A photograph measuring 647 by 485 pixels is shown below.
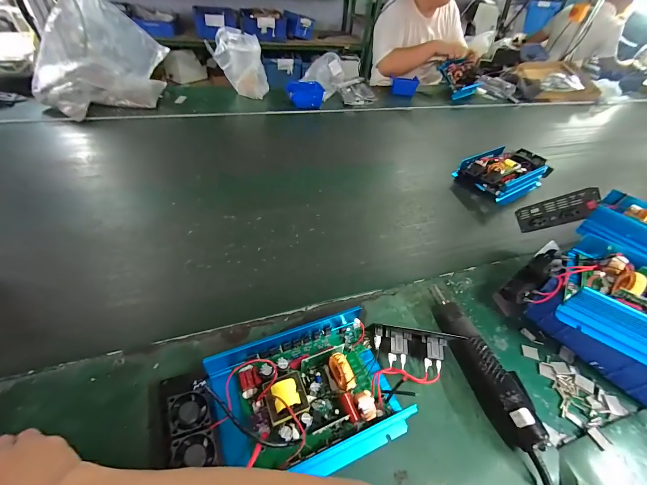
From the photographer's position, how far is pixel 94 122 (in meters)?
0.861

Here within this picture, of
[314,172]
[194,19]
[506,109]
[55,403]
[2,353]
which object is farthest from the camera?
[194,19]

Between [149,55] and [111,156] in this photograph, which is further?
[111,156]

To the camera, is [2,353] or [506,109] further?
[506,109]

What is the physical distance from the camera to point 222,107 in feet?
3.582

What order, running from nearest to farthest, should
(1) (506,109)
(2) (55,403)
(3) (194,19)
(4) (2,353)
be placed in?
(2) (55,403) < (4) (2,353) < (1) (506,109) < (3) (194,19)

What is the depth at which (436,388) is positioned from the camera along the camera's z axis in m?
0.399

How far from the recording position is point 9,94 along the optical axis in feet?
2.669

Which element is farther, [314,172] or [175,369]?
[314,172]

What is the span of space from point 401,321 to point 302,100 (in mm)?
869

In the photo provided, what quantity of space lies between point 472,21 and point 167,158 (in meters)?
1.854

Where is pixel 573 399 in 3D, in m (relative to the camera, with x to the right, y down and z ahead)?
(0.359, 0.226, 0.409)

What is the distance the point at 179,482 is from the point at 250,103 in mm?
1176

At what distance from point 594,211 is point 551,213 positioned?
0.227ft

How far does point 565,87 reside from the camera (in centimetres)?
138.1

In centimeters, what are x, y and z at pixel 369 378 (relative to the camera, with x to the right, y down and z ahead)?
(6.2, 18.4, 38.3)

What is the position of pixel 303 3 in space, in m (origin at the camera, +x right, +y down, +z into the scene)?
(-0.159, -1.875, 2.226)

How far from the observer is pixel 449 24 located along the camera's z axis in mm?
1320

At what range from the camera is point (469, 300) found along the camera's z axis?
1.687ft

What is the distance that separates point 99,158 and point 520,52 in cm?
197.3

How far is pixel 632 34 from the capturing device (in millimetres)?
1769

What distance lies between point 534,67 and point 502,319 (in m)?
1.600

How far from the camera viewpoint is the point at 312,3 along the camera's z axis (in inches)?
88.85
